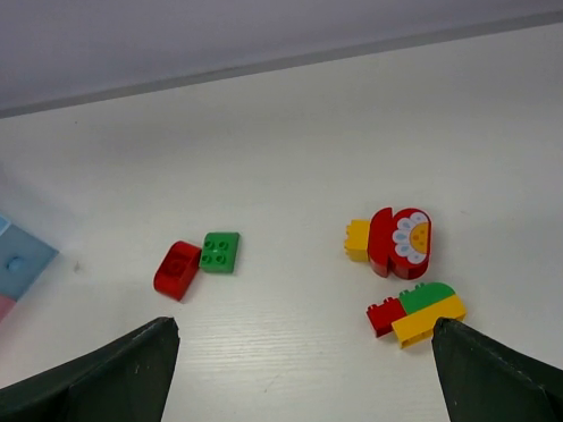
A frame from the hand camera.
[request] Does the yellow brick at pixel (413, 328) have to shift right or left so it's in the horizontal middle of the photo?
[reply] left
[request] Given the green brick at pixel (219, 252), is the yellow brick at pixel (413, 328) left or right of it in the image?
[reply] right
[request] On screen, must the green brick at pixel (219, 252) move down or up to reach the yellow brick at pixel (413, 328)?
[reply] down
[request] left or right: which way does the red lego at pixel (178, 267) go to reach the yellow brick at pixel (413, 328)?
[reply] right
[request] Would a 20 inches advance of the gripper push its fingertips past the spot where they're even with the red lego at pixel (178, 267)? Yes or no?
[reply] yes
